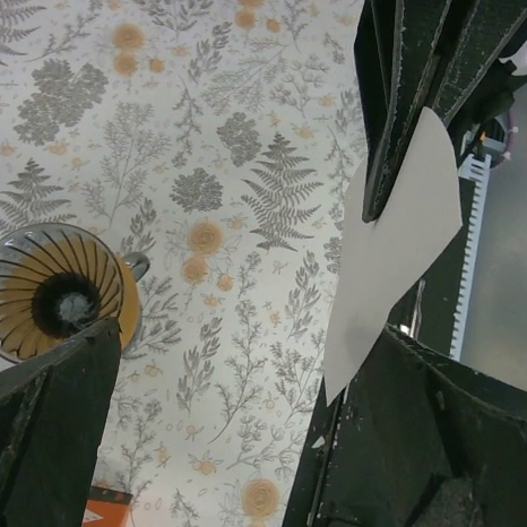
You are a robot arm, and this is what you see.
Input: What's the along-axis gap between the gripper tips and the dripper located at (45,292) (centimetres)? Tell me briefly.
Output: 15.4cm more.
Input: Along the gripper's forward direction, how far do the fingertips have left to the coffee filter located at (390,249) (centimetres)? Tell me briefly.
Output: Roughly 1.4cm.
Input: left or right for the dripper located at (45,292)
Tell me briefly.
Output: Left, I think.
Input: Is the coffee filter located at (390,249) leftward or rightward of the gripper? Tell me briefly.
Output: Right, as far as I can tell.
